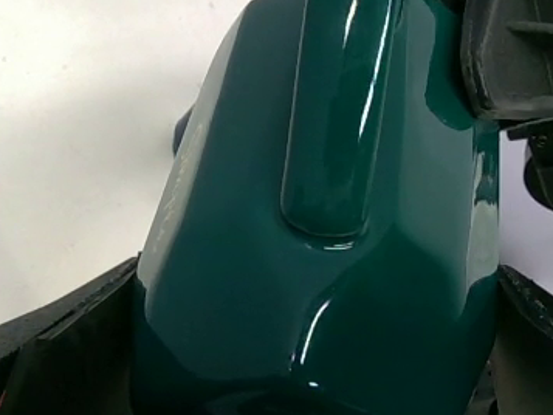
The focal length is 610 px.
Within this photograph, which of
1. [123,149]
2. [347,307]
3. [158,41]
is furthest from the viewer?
[158,41]

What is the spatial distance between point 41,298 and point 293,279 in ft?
1.349

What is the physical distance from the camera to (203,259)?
0.107 metres

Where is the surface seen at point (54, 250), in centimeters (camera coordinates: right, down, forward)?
(-16.9, 3.3, 48.9)

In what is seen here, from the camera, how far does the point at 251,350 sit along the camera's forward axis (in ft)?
0.319

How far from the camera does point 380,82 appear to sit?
0.338 feet

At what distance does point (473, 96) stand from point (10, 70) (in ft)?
1.589

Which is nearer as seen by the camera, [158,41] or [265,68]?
[265,68]

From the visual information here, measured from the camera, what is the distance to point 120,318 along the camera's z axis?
126 mm

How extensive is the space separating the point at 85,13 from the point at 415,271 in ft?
1.857

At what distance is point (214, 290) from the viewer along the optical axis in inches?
4.08

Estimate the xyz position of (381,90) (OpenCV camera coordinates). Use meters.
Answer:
(0.018, -0.020, 0.104)

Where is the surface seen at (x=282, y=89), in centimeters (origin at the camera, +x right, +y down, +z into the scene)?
(0.1, -2.4, 12.5)

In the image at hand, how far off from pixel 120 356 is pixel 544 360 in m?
0.082

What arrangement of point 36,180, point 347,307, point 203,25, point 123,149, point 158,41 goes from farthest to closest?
point 203,25
point 158,41
point 123,149
point 36,180
point 347,307

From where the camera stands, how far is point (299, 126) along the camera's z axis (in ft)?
0.339

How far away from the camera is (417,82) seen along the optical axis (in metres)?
0.128

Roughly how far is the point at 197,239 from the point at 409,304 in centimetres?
3.9

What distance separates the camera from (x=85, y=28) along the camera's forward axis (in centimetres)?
58.7

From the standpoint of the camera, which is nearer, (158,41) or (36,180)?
(36,180)

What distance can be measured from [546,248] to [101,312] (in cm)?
79.2

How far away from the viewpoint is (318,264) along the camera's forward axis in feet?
0.332

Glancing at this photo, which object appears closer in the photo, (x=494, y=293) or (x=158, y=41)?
(x=494, y=293)
